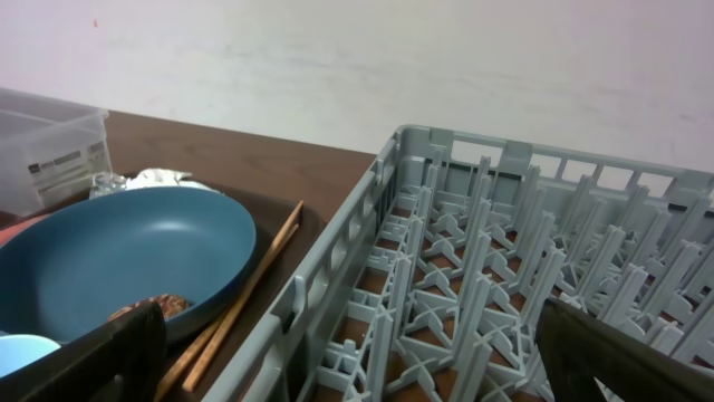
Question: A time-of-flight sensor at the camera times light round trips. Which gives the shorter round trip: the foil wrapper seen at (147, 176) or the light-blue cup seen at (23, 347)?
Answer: the light-blue cup

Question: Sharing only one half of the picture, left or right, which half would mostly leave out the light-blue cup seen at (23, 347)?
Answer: right

